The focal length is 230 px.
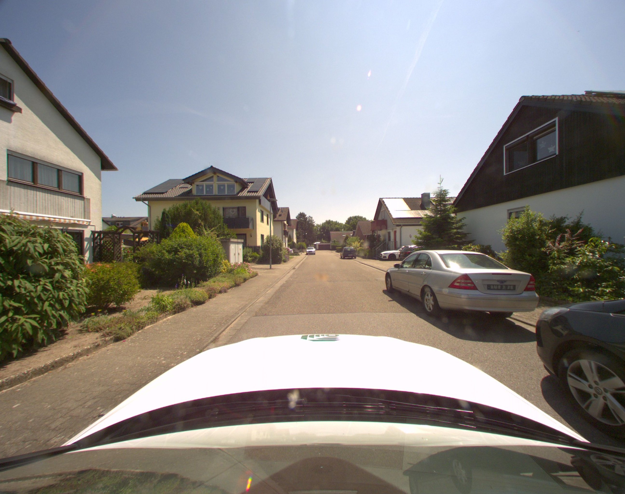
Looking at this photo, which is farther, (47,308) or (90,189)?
(90,189)

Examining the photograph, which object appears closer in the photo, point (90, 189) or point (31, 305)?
point (31, 305)

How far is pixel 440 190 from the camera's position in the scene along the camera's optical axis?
13.5 m

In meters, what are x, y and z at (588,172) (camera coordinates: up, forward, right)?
(2.24, 7.28, 8.47)

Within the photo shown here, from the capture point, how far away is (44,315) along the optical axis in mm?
3192

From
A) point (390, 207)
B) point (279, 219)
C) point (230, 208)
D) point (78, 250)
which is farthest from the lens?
point (279, 219)

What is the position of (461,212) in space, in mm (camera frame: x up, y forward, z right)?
(1951, 13956, 8630)

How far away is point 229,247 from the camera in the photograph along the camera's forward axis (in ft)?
55.4

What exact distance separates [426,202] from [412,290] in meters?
24.9

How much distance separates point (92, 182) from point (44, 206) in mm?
2675

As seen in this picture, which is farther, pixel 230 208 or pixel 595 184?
pixel 230 208

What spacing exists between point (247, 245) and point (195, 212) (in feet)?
27.7

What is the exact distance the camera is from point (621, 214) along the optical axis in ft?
21.7

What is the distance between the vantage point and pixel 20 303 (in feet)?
9.89

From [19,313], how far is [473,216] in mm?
16056

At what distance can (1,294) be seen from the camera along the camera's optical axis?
296cm

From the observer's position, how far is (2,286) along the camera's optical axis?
2806 mm

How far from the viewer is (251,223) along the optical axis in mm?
24057

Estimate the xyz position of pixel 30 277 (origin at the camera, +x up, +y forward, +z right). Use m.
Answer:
(-0.43, 3.19, -3.90)

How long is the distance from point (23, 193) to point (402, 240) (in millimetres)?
25597

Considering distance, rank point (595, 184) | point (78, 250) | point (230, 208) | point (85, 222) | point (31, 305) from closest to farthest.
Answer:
1. point (31, 305)
2. point (78, 250)
3. point (595, 184)
4. point (85, 222)
5. point (230, 208)

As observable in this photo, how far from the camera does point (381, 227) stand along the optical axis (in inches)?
1117

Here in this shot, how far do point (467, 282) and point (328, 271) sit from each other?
9875mm
